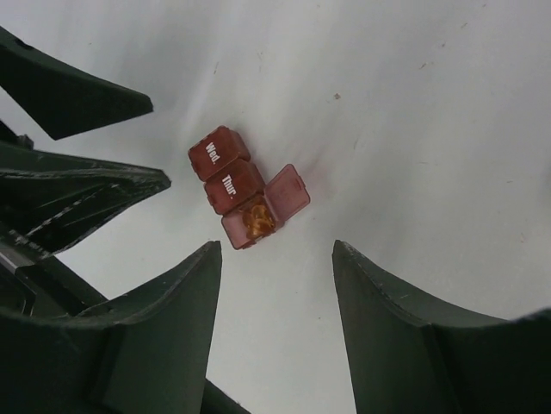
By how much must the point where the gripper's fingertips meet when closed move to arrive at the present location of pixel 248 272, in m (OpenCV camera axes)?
(-0.023, 0.032, 0.114)

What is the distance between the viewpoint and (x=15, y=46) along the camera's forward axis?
7.70 inches

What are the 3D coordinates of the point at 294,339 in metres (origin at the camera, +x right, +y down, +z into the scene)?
(0.012, 0.097, 0.250)

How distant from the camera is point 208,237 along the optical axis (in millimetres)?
278

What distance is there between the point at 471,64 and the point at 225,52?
0.577 feet

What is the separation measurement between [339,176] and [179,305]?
16.8 centimetres

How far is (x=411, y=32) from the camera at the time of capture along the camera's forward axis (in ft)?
0.701

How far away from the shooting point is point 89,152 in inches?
13.01

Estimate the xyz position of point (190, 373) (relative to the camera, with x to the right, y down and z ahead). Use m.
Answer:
(-0.026, 0.049, 0.099)

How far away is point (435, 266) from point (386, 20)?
16.2 centimetres

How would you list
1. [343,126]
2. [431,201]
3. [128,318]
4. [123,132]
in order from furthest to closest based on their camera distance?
[123,132] → [343,126] → [431,201] → [128,318]

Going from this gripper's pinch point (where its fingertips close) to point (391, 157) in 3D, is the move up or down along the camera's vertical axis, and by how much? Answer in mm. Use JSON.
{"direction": "up", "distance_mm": 51}

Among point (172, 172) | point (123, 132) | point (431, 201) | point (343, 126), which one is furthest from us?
point (123, 132)

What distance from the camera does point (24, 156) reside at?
170 mm

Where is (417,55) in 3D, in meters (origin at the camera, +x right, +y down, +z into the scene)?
(0.088, -0.098, 0.212)

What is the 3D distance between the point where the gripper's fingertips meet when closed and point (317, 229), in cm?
9.6

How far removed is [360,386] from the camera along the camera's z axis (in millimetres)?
104

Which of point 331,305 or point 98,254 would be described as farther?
point 98,254

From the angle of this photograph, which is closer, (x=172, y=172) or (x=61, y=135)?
(x=61, y=135)

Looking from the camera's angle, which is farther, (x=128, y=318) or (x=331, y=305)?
(x=331, y=305)

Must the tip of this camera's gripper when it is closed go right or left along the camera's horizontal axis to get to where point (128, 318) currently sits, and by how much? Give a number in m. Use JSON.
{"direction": "left", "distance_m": 0.029}

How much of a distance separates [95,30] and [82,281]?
0.816 feet

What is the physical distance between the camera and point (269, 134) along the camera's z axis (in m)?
0.254

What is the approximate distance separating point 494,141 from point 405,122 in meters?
0.052

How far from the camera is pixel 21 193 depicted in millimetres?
180

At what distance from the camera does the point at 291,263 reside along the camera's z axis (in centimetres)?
25.0

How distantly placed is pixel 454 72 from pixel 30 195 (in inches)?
10.11
